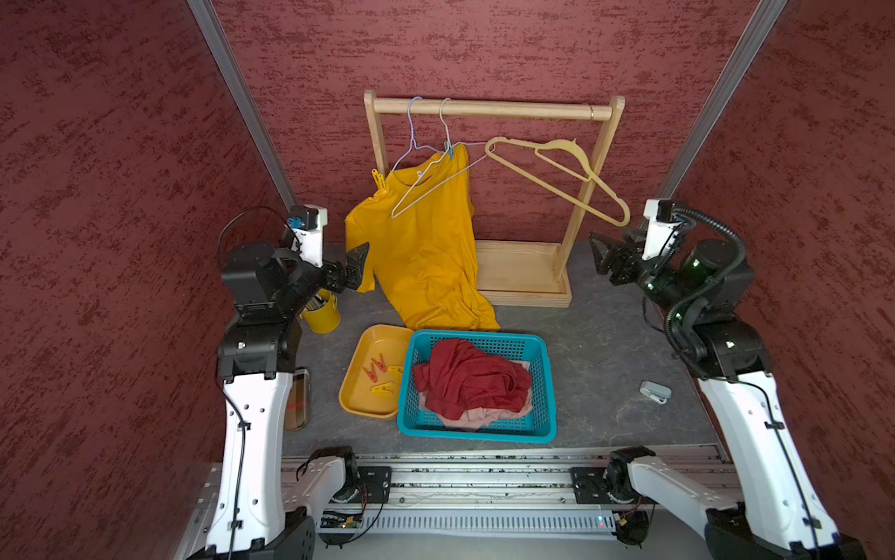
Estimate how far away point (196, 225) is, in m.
0.721
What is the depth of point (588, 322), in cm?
104.2
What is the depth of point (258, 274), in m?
0.417
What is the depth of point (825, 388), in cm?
62.0
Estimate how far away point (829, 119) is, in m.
0.616
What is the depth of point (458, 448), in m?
0.805
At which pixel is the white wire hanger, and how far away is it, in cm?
(393, 215), 78.1 cm
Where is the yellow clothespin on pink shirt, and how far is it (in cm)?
(381, 387), 88.5 cm
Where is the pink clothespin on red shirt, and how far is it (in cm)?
(382, 365), 92.4 cm
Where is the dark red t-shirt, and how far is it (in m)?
(458, 380), 0.765 m
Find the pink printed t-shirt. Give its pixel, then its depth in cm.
(478, 418), 80.3 cm
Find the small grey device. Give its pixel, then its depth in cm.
(650, 389), 87.6 cm
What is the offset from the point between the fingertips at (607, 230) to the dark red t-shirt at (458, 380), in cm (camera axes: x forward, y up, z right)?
15.5, -31.8, -27.0
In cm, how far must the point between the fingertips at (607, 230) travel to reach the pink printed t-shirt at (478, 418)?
51.3
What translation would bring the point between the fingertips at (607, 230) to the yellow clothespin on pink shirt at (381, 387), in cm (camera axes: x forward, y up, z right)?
27.5, -37.3, -47.1
